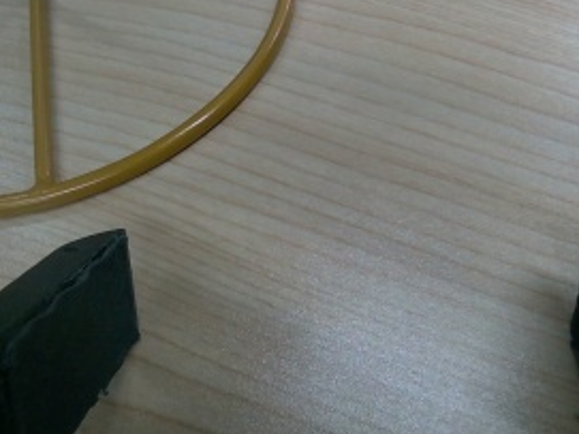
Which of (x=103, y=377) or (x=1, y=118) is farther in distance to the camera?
(x=1, y=118)

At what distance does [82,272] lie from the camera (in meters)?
0.075

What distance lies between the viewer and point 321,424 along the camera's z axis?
0.107m

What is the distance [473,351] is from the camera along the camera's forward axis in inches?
4.42

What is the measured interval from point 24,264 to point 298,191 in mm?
77

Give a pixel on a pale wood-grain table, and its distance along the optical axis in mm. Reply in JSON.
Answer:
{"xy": [456, 174], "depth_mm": 135}

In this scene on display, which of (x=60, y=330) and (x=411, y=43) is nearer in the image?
(x=60, y=330)

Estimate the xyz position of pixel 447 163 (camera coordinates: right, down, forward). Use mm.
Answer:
(47, -16, 136)

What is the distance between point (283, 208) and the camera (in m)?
0.132

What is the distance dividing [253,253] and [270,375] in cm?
3.2

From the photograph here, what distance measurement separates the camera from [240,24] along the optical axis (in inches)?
6.50

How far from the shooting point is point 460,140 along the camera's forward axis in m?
0.140

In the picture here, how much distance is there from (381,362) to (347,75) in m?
0.092

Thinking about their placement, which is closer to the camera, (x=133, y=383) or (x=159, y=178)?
(x=133, y=383)

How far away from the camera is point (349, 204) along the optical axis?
13.2cm

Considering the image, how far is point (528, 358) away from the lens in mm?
111

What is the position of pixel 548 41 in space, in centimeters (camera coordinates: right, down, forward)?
(9.0, -6.1, 15.6)

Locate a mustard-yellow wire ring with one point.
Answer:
(127,163)
